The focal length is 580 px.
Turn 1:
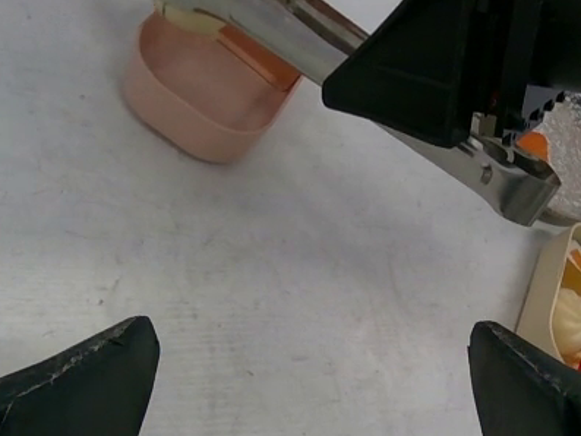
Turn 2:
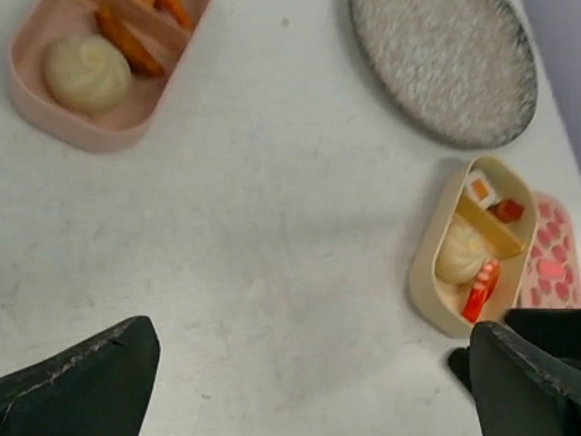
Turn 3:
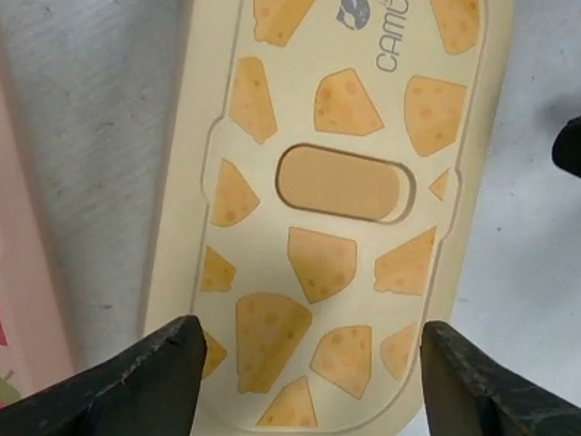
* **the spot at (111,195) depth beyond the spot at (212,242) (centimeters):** 3.8
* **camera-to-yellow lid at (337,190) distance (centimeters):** 17.8
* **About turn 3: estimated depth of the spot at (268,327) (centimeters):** 17.7
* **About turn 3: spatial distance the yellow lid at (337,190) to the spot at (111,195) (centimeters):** 8.2
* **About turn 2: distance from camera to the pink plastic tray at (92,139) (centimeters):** 41.9
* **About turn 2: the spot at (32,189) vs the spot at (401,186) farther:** spot at (401,186)
